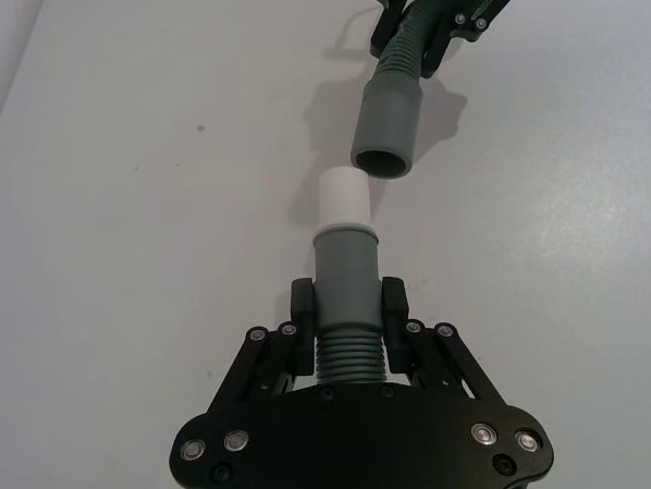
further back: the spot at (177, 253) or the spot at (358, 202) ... spot at (177, 253)
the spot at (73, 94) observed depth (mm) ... 365
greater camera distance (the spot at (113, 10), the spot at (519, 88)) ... spot at (113, 10)
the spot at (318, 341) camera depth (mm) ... 151
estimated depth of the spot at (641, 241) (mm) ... 233
